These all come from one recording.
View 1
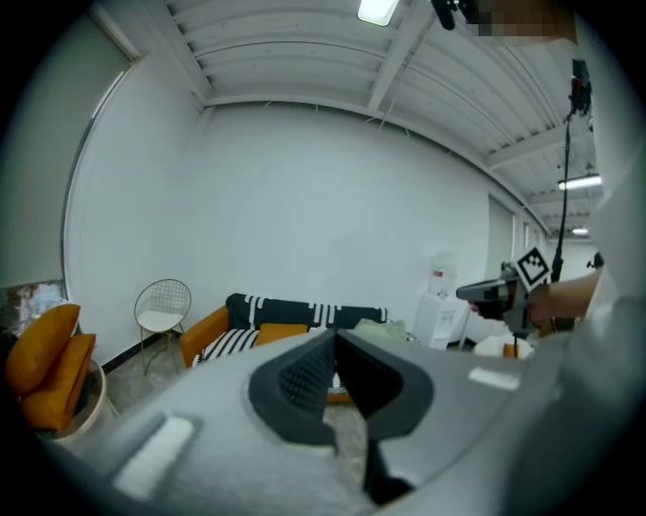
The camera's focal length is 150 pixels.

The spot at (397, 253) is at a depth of 1.63 m.
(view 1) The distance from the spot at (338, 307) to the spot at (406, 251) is 0.99 m.
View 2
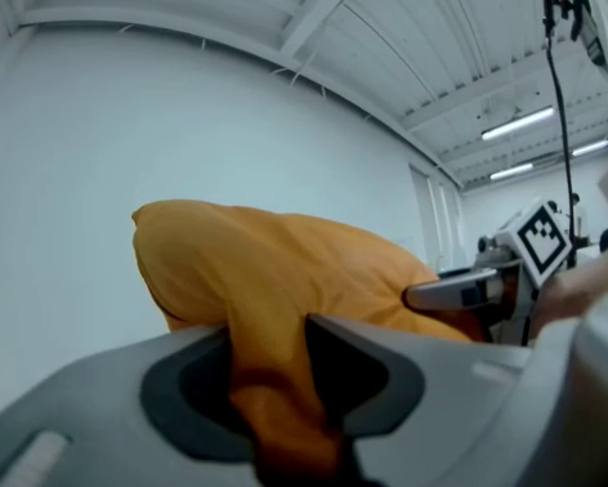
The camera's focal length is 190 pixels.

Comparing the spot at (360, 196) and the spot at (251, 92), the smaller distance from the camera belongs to the spot at (251, 92).
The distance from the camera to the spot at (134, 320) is 0.65 m.
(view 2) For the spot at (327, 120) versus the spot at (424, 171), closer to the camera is the spot at (327, 120).
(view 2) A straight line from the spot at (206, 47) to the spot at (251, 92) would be 0.55 m long.
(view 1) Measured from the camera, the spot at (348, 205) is 1.54 m away.
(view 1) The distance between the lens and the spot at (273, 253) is 1.48 m.
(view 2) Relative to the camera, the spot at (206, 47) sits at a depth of 0.92 m.
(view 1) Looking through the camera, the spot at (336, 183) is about 1.51 m away.
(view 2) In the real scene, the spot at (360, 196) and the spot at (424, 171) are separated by 2.45 m, point to point.
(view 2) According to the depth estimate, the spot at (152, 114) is 0.72 m from the camera.
